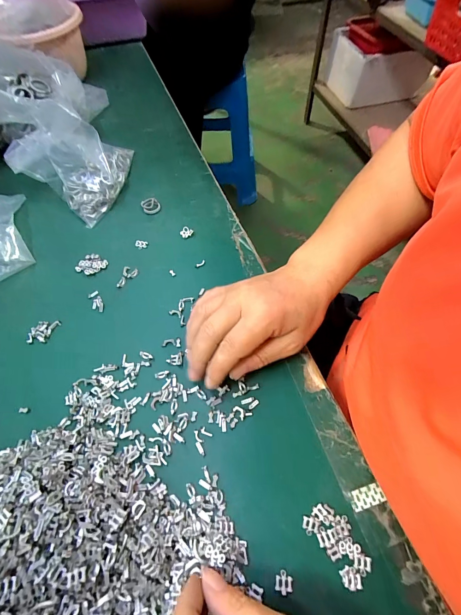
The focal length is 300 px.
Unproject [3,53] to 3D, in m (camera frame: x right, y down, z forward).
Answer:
(-0.299, -0.335, 0.401)

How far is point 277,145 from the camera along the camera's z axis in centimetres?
157.9

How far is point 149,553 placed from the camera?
0.204m

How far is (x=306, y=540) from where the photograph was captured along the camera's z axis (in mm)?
213

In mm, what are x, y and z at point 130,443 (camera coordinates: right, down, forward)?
(-81, 110, 246)

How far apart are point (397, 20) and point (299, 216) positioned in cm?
68.4

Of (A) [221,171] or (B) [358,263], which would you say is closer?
(B) [358,263]

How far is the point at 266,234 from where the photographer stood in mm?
1371

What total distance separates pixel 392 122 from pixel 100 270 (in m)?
1.613

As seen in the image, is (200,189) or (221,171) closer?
(200,189)

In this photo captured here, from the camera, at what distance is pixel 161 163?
16.78 inches

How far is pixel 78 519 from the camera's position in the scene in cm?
21.0

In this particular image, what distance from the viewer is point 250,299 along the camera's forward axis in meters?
0.233

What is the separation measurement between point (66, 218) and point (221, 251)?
201mm

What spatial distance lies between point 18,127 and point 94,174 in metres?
0.138

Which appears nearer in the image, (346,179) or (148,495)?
(148,495)

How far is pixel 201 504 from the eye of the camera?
0.732ft

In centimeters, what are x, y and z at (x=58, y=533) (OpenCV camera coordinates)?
(-11.5, 15.1, 20.3)

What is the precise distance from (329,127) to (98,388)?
1.773 m

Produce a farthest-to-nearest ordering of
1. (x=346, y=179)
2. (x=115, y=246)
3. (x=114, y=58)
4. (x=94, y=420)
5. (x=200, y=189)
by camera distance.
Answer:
(x=346, y=179), (x=114, y=58), (x=200, y=189), (x=115, y=246), (x=94, y=420)

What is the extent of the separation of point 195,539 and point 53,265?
0.989ft

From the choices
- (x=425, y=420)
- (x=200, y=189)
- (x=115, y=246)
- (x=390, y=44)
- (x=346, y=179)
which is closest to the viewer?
(x=425, y=420)

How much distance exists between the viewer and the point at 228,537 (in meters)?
0.211
